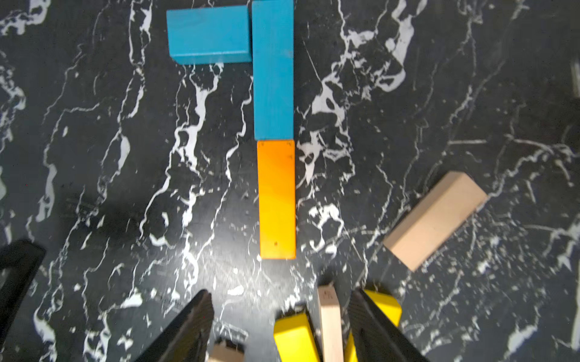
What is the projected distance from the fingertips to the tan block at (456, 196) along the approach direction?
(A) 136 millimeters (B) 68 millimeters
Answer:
B
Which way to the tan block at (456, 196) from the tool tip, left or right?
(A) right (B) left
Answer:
A
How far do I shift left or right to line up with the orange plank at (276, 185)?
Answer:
Left: 5 millimeters.
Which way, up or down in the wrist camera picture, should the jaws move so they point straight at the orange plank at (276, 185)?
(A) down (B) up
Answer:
B
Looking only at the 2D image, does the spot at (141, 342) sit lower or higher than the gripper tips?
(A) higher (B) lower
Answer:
B
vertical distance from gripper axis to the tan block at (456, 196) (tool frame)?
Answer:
Up: 13 millimeters.
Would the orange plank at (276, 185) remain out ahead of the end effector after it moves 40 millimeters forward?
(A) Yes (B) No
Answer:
A
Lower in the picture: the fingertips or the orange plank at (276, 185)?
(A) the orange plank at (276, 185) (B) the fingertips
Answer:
B
